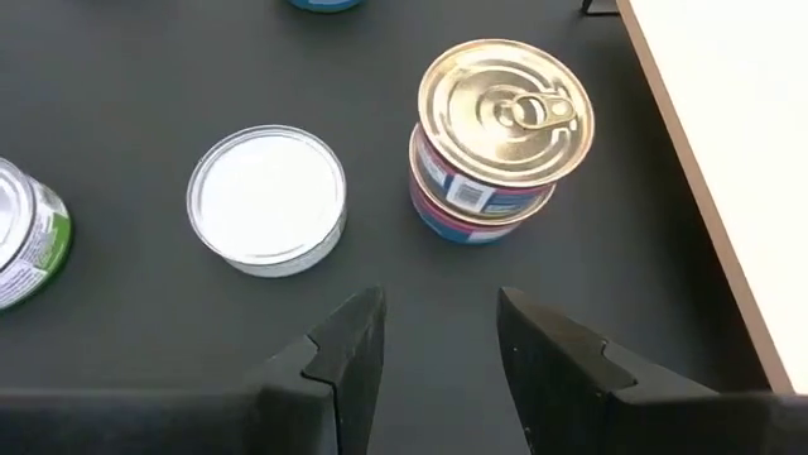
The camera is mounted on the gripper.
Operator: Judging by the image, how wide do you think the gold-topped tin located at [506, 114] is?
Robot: Approx. 3.4 in
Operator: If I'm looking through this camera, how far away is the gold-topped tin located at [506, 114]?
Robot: Approx. 7.8 in
